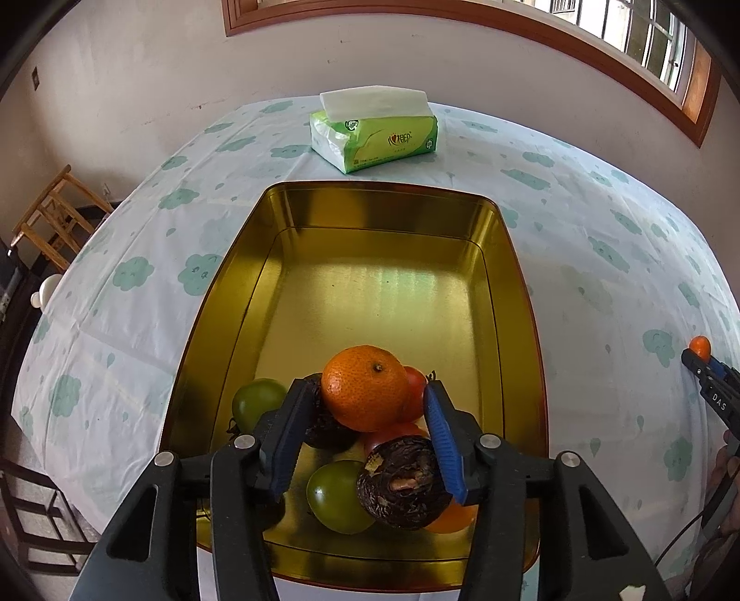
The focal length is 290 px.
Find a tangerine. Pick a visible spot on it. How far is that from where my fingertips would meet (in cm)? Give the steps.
Where the fingertips would meet: at (367, 388), depth ~ 13.1 cm
Tangerine: at (363, 380), depth ~ 11.1 cm
Forward = object depth - fingertip depth = 11.1 - 13.1 = -2.0 cm
Right of the fingertips ~ -0.1 cm
Down from the fingertips ~ -0.8 cm
Distance = sqrt(forward**2 + right**2 + down**2) = sqrt((-2.0)**2 + (-0.1)**2 + (-0.8)**2) = 2.2 cm
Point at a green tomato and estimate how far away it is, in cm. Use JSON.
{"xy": [332, 485], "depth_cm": 10.8}
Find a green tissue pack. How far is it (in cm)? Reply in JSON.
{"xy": [368, 126], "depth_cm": 25.4}
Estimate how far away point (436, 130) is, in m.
0.291
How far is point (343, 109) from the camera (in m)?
0.242
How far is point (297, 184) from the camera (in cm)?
19.6
